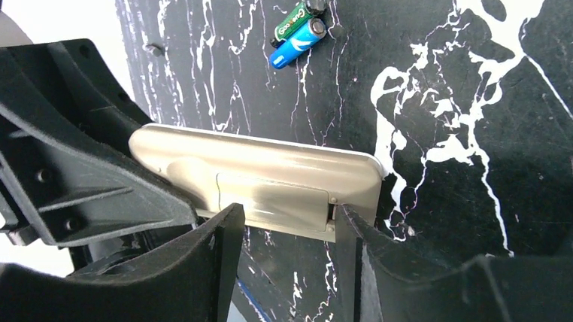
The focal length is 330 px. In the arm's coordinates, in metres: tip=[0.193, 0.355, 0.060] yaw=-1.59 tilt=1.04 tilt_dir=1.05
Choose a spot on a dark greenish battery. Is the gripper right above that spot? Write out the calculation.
Dark greenish battery: pixel (311, 7)
Where the gripper would land: (299, 205)
Error right in the picture ≈ -0.030 m (measured in the arm's xy plane; from this camera angle, the point appears right of the landing spot)
Error up in the picture ≈ 0.084 m
Picture right, in the arm's axes = (cos(yaw), sin(yaw)) = (cos(-1.59), sin(-1.59)) = (-0.019, -1.000)
Picture up, in the arm's axes = (-sin(yaw), cos(yaw)) = (1.000, -0.019)
Move = error right · picture right + error up · picture up = -0.030 · (-0.019, -1.000) + 0.084 · (1.000, -0.019) = (0.085, 0.028) m
New position = tip + move = (0.193, 0.355) + (0.085, 0.028) = (0.278, 0.383) m
Distance to move = √(0.085² + 0.028²) = 0.089 m
Lined up (within 0.02 m)? 0.089 ≥ 0.02, so no
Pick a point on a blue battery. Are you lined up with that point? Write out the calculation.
Blue battery: pixel (311, 32)
Where the gripper would land: (299, 205)
Error right in the picture ≈ -0.027 m (measured in the arm's xy plane; from this camera angle, the point appears right of the landing spot)
Error up in the picture ≈ 0.073 m
Picture right, in the arm's axes = (cos(yaw), sin(yaw)) = (cos(-1.59), sin(-1.59)) = (-0.019, -1.000)
Picture up, in the arm's axes = (-sin(yaw), cos(yaw)) = (1.000, -0.019)
Move = error right · picture right + error up · picture up = -0.027 · (-0.019, -1.000) + 0.073 · (1.000, -0.019) = (0.074, 0.026) m
New position = tip + move = (0.193, 0.355) + (0.074, 0.026) = (0.267, 0.381) m
Distance to move = √(0.074² + 0.026²) = 0.078 m
Lined up (within 0.02 m)? 0.078 ≥ 0.02, so no
